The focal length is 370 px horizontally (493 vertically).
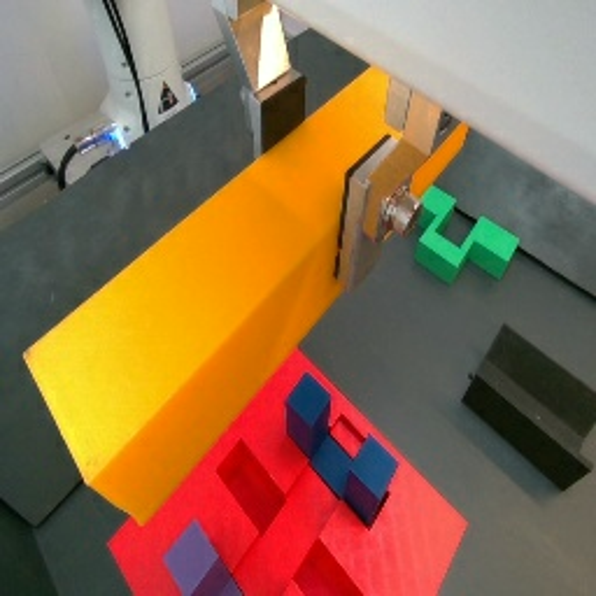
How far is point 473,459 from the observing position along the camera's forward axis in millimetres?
406

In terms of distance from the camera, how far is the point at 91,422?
0.10 meters

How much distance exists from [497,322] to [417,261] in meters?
0.12

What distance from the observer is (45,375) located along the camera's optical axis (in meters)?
0.11

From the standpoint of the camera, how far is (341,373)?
46.1 cm

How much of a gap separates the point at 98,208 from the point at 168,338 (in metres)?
0.35

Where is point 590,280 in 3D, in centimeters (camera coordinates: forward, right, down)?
(50.4, 41.7, -2.1)

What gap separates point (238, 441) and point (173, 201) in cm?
23.5

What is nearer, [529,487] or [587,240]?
[529,487]

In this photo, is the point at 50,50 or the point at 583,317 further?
the point at 50,50

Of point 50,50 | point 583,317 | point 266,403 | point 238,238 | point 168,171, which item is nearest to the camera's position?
point 238,238

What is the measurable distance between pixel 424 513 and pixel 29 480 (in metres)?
0.39

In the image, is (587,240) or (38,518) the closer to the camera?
(38,518)

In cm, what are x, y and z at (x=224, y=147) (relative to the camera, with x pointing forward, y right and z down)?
(48.9, -8.9, -15.4)

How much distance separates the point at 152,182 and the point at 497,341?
44.8 cm

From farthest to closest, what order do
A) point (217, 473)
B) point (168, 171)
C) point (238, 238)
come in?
point (168, 171) > point (217, 473) > point (238, 238)

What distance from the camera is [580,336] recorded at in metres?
0.48

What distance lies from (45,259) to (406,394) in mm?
421

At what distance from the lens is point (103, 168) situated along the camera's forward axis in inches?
16.14

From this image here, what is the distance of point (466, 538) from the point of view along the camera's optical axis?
36.8cm

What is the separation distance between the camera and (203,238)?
5.15 inches

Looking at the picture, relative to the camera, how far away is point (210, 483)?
345mm

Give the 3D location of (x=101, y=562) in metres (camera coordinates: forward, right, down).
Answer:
(0.363, -0.191, 0.197)
